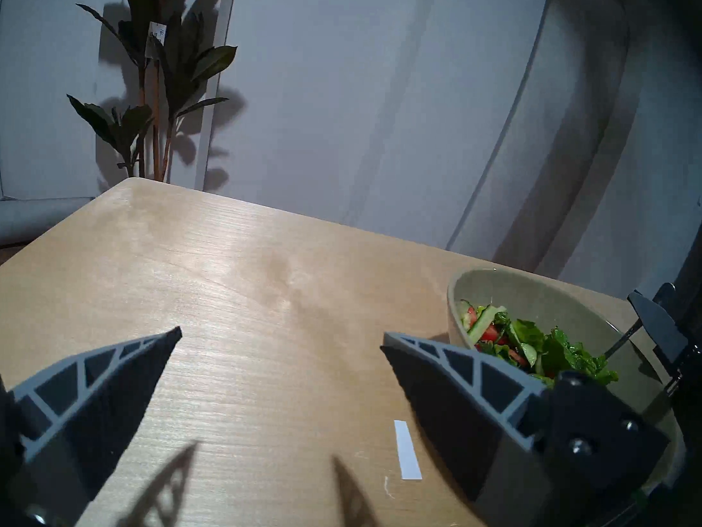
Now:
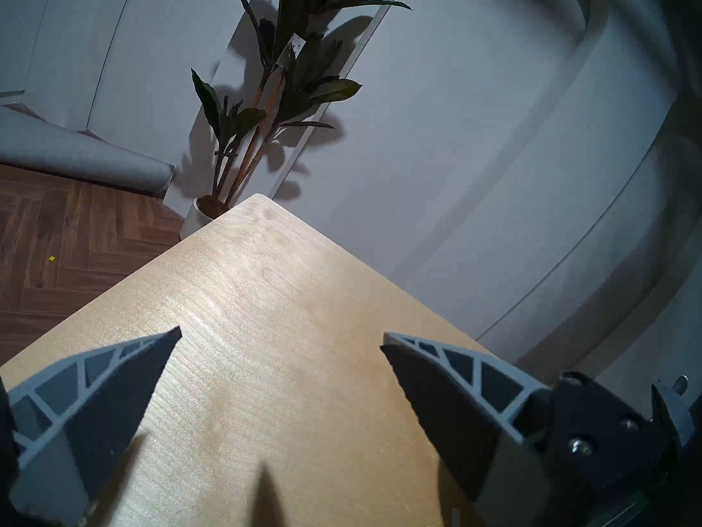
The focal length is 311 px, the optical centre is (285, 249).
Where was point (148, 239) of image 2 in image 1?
hidden
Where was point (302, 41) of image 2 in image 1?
[162, 27]
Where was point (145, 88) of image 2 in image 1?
[40, 134]
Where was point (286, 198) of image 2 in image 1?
[215, 186]
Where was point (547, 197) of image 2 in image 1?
[458, 88]
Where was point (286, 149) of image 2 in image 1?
[193, 137]
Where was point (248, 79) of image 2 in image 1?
[128, 84]
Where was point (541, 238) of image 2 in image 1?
[467, 129]
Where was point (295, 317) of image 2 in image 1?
[168, 276]
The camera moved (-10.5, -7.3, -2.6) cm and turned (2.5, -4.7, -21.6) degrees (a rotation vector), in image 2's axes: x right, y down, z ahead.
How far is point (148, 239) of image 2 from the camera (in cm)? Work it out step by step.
Same point in image 1: hidden, so can't triangulate
Depth by eye ≈ 143.1 cm
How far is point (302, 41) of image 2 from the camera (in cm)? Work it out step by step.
Same point in image 1: (162, 27)
Lens distortion: too large to triangulate
Depth by eye ≈ 109.5 cm
